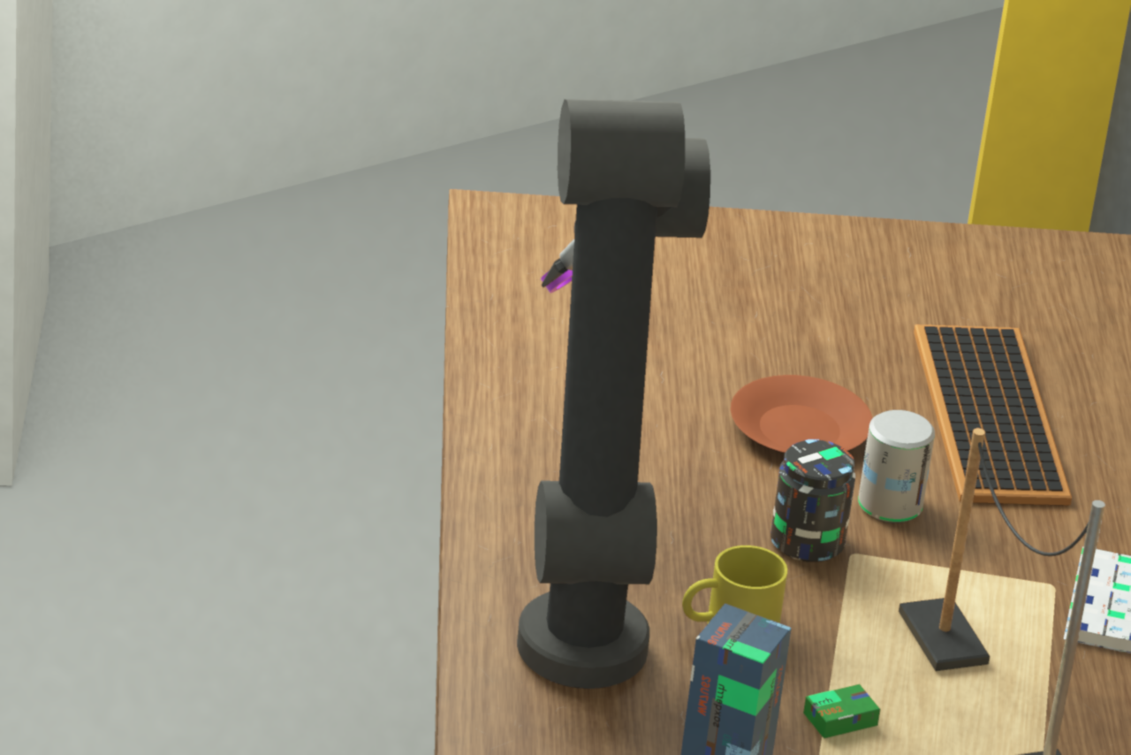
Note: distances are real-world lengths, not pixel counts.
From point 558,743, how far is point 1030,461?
780 mm

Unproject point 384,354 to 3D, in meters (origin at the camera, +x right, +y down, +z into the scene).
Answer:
(-0.293, -0.038, 6.293)

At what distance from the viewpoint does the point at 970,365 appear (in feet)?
15.28

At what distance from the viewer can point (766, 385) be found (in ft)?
15.03

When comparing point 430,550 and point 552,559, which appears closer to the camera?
point 552,559

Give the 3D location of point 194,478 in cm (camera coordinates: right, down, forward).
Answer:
(-56.9, 15.5, 595.6)

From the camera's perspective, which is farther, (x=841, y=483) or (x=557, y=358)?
(x=557, y=358)

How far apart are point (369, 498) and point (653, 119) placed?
7.045ft

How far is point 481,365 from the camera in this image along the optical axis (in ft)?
15.08

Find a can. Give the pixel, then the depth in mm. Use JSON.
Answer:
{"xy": [896, 466], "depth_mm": 4351}

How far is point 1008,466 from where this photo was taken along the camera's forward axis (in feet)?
14.73

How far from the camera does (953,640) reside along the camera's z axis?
4197 millimetres

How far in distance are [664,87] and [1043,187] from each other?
1270 mm

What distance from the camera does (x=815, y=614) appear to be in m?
4.24

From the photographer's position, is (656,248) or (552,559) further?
(656,248)

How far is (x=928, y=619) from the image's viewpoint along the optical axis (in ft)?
13.86

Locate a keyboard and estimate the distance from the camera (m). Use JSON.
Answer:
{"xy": [996, 403], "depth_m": 4.593}

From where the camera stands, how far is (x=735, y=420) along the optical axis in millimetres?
4505

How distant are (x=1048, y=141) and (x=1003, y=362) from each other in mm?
1329
